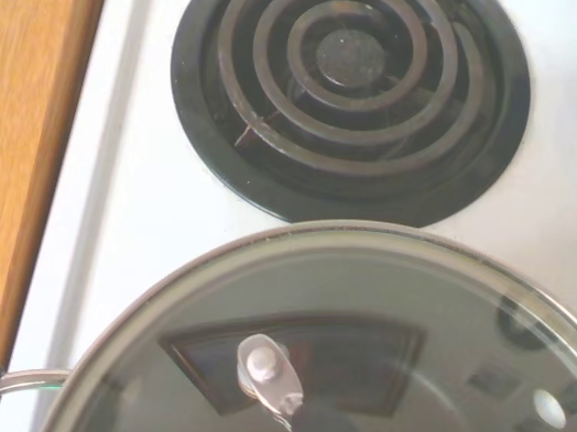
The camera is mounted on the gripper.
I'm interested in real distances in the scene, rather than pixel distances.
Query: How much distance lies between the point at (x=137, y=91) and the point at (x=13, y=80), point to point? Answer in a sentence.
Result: They're about 0.057 meters apart.
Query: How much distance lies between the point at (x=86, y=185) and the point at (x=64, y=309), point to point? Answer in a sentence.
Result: They're about 0.057 meters apart.
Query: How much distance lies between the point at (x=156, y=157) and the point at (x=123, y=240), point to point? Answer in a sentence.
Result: They're about 0.042 meters apart.
